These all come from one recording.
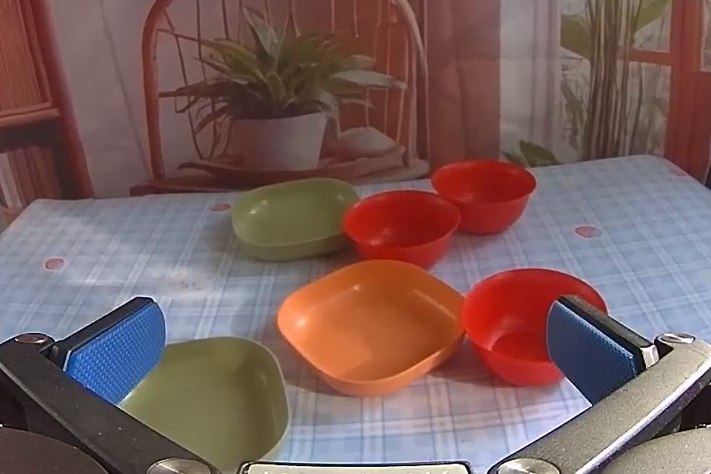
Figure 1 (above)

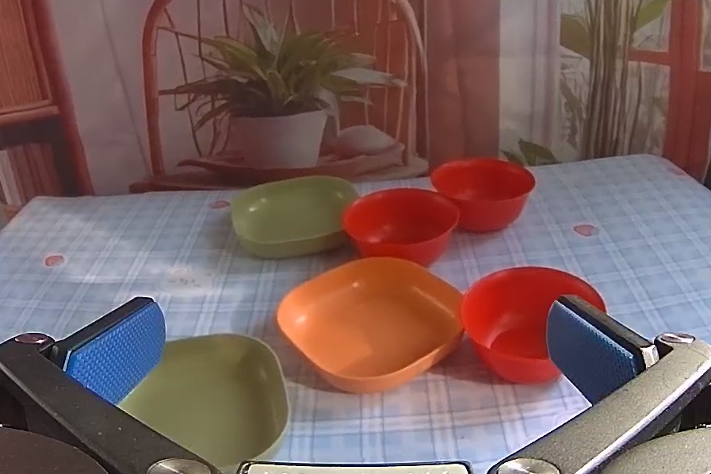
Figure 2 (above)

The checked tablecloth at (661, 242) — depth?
That's 577 millimeters.
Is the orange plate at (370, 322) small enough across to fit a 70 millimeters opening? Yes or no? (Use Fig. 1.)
no
